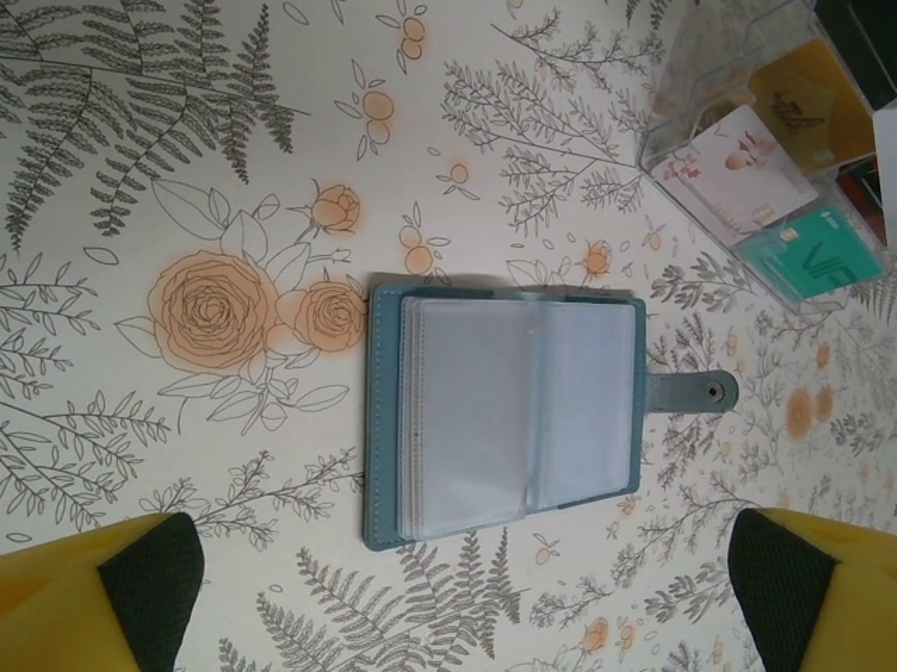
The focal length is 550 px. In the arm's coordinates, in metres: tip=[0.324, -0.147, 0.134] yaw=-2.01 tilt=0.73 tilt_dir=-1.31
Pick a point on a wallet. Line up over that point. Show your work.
Wallet: pixel (506, 412)
Spot straight below the gripper: (272, 434)
Gap right in the image ≈ 0.094 m
Gap up in the image ≈ 0.001 m
Image right, in the arm's axes = (cos(yaw), sin(yaw)) = (cos(-2.01), sin(-2.01)) = (-0.425, -0.905)
Image up, in the arm's axes = (-sin(yaw), cos(yaw)) = (0.905, -0.425)
Move = gap right * image right + gap up * image up = 0.094 * (-0.425, -0.905) + 0.001 * (0.905, -0.425) = (-0.039, -0.085) m
Goal = tip + move = (0.324, -0.147) + (-0.039, -0.085) = (0.285, -0.232) m
Length of the move = sqrt((-0.039)^2 + (-0.085)^2) = 0.094 m
Lined up to begin with (within 0.02 m)? 0.094 >= 0.02, so no
